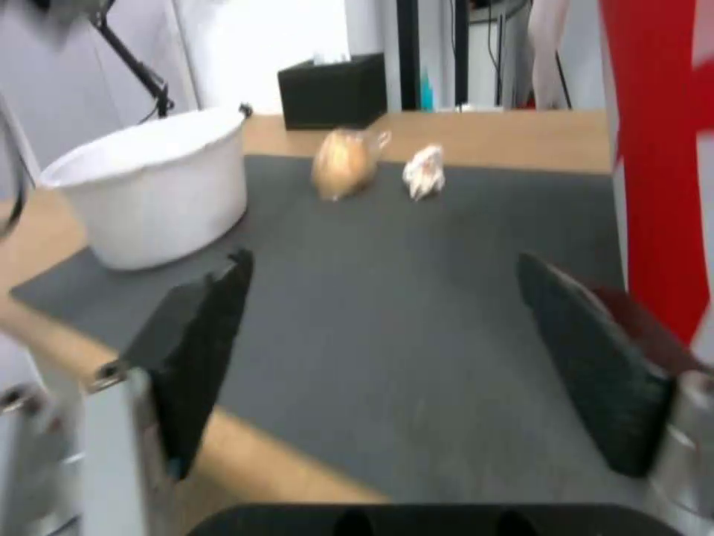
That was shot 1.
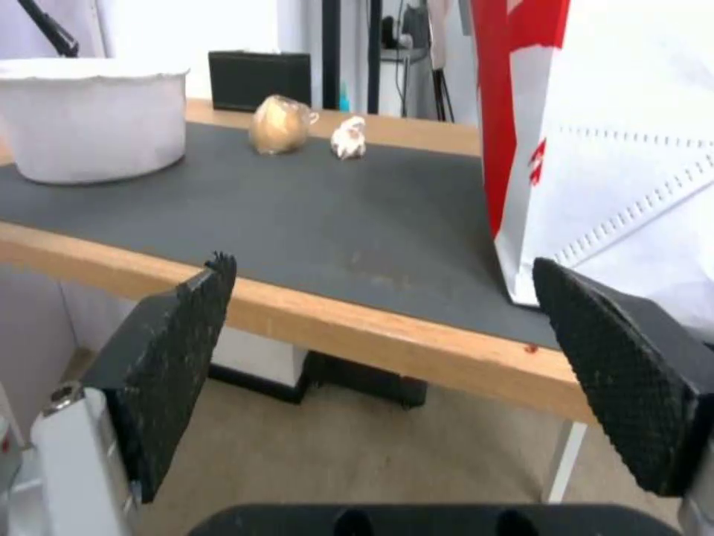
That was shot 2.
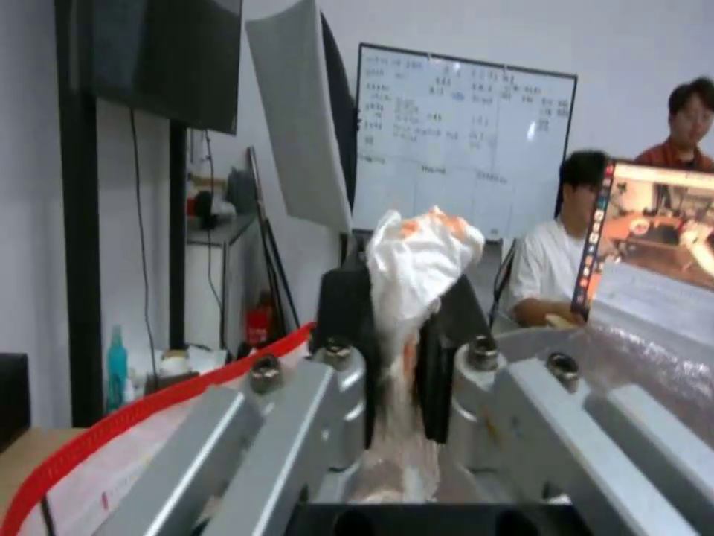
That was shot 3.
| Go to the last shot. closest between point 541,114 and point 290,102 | point 290,102 |
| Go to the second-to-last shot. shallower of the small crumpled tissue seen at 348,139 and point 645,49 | point 645,49 |
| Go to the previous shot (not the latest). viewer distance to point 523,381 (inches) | 9.2 |
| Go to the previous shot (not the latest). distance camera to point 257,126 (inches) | 21.8 |
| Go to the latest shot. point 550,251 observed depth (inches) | 74.8 |
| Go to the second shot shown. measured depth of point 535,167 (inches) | 9.5 |
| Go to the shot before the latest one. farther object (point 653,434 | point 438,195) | point 438,195 |
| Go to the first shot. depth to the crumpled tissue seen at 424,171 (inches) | 17.9 |
